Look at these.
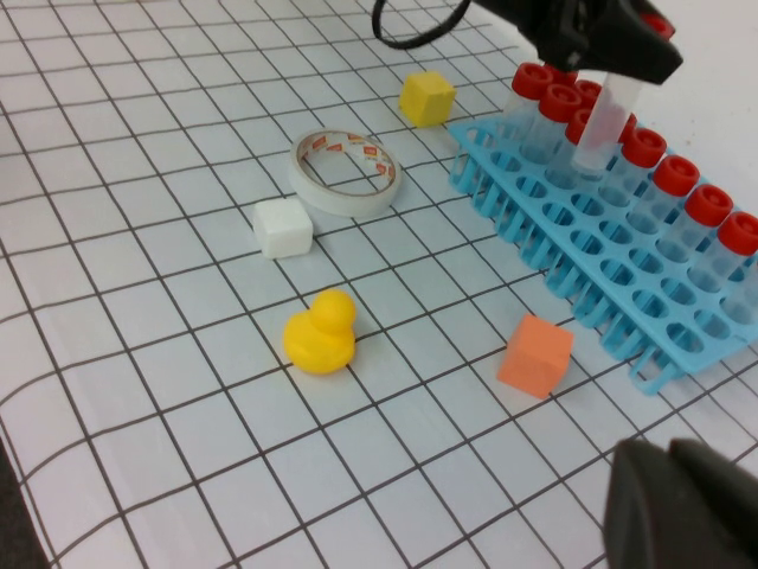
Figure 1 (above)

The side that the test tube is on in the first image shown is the right.
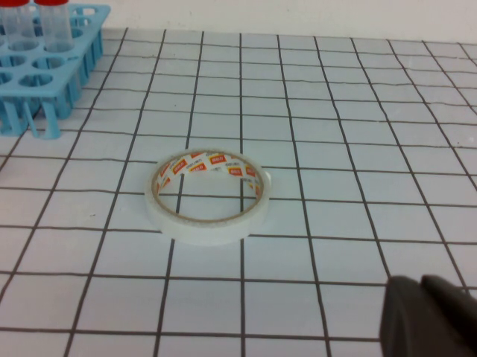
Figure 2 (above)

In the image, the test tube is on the left.
